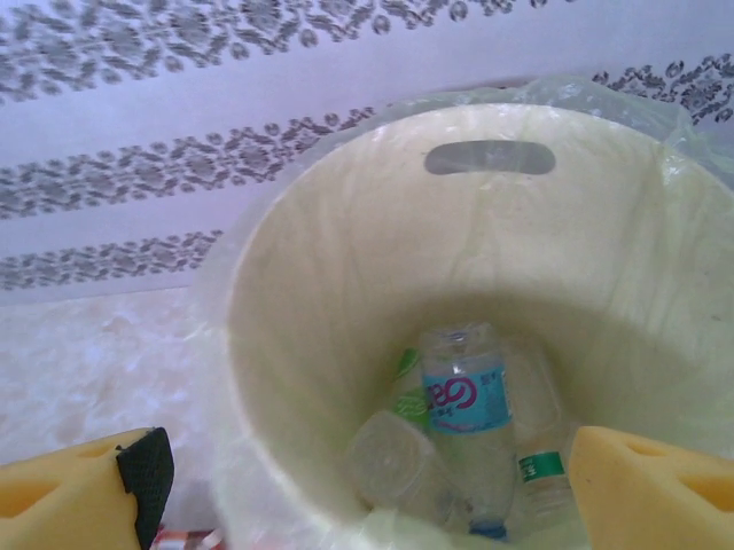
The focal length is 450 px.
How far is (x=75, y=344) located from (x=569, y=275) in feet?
2.095

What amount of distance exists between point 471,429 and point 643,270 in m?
0.179

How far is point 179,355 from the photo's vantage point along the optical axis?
0.585 meters

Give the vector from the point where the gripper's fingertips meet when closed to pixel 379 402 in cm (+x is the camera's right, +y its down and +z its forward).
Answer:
(1.2, 9.2, 37.3)

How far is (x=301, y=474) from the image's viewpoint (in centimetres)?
18.6

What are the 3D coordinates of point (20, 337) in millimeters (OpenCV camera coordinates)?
(-509, 85, 654)

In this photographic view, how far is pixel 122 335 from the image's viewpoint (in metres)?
0.621

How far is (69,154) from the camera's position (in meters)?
0.458

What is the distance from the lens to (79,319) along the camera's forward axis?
2.145 ft

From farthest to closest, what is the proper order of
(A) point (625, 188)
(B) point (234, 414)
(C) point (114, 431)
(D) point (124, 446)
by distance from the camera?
(C) point (114, 431) → (A) point (625, 188) → (B) point (234, 414) → (D) point (124, 446)

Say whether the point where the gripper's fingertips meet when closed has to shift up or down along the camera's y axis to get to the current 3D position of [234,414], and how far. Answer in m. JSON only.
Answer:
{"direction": "down", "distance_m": 0.024}

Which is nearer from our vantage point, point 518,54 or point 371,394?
point 518,54

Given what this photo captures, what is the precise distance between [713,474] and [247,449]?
0.162m

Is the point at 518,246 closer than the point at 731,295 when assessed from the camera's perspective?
No

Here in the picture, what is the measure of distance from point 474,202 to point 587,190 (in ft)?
0.269

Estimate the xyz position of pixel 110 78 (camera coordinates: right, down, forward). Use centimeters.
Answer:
(-22.5, -17.7, 39.2)

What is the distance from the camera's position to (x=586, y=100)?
0.267m

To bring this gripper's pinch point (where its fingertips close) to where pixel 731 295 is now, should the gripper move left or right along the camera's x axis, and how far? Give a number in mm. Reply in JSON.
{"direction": "right", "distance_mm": 180}

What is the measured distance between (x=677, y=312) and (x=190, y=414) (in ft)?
1.631

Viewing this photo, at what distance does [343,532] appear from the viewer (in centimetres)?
16.2

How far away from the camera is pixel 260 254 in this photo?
0.871 feet

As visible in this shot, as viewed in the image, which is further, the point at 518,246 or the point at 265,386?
the point at 518,246

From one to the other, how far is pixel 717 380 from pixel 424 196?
21.3 centimetres

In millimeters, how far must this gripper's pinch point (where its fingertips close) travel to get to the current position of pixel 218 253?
182

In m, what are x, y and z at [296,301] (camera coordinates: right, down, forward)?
(-0.048, 0.015, 0.309)

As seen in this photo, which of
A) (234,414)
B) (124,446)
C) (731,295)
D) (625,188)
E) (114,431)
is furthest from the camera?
(114,431)

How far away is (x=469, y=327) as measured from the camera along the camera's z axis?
404 millimetres
